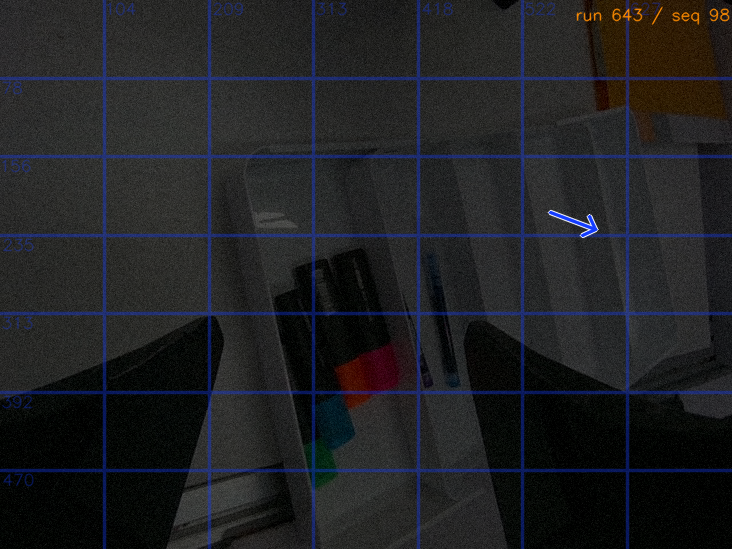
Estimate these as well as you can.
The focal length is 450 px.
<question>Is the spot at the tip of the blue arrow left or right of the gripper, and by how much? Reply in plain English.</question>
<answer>9.6 in to the right, roughly.</answer>
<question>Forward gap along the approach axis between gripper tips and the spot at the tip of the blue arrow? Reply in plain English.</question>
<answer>9.7 in in the pointing direction.</answer>
